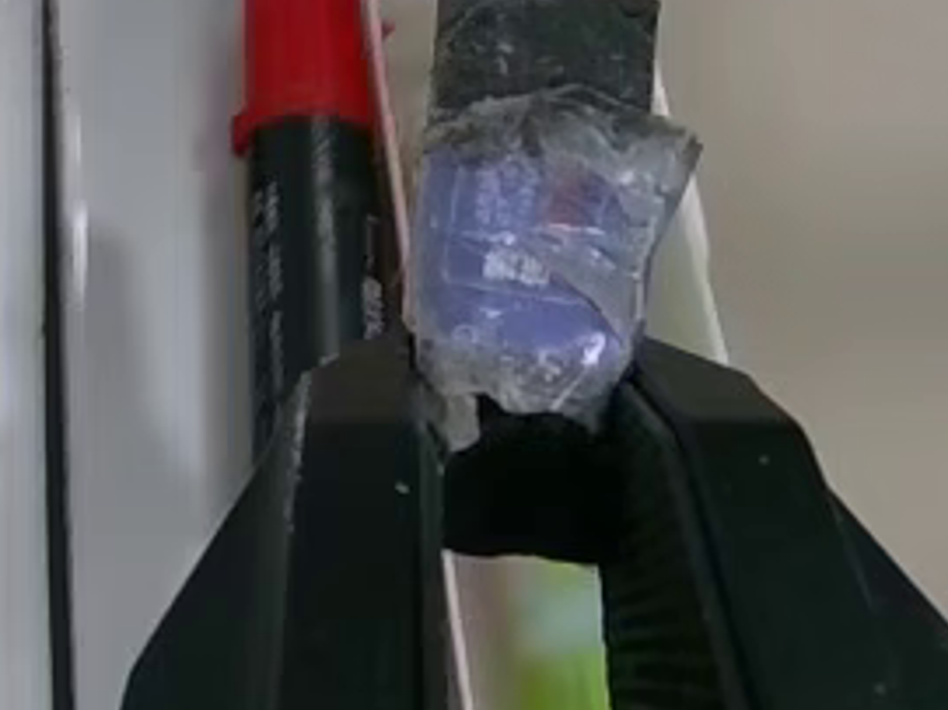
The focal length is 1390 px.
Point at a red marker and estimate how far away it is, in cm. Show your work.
Location: (309, 201)
Endpoints: (246, 191), (386, 181)
Size in pixels = sqrt((386 - 246)^2 + (191 - 181)^2) = 140 px
Actual size ≈ 1.9 cm
Depth = focal length * actual size / size in pixels = 1390 * 1.9 / 140 = 18.9 cm
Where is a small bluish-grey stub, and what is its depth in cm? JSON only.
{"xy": [529, 264], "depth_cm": 9.2}
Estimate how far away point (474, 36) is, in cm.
10.2
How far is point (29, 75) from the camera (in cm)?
19.3
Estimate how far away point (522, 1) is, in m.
0.104
